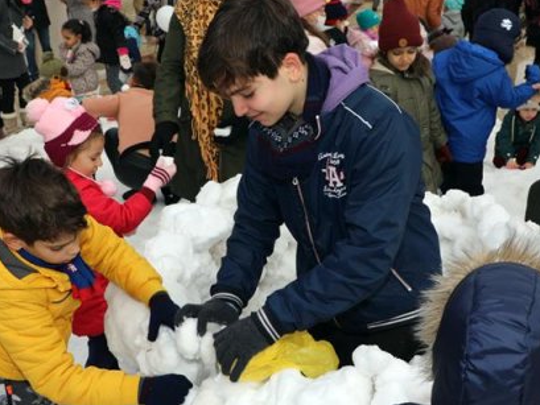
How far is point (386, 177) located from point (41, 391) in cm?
121

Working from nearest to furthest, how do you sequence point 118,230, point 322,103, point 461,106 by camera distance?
point 322,103
point 118,230
point 461,106

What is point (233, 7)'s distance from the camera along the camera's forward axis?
6.24 feet

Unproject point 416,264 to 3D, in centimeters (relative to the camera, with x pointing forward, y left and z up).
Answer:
(216, -44, -19)

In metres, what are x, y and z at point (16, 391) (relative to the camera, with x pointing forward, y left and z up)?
(2.32, 0.83, -0.61)

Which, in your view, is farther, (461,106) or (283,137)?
(461,106)

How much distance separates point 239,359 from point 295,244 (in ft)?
3.86

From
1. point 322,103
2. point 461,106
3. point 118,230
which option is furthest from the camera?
point 461,106

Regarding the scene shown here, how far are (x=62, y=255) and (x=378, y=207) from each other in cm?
94

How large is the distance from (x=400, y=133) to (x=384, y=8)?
2579mm

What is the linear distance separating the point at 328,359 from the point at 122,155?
120 inches

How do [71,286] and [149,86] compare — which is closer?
[71,286]

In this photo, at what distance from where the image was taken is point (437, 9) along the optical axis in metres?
8.10

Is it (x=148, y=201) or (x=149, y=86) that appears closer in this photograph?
(x=148, y=201)

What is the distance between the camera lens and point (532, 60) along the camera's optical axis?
30.1ft

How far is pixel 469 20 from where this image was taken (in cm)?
1011

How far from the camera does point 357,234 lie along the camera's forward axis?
1.93 metres

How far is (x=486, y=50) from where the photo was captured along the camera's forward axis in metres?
4.32

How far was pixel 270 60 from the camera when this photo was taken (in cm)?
187

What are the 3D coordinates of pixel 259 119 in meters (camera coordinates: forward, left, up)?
(2.01, 0.03, 0.24)

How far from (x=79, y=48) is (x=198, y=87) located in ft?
14.1

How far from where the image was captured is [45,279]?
2.16m

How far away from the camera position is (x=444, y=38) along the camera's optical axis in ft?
18.0
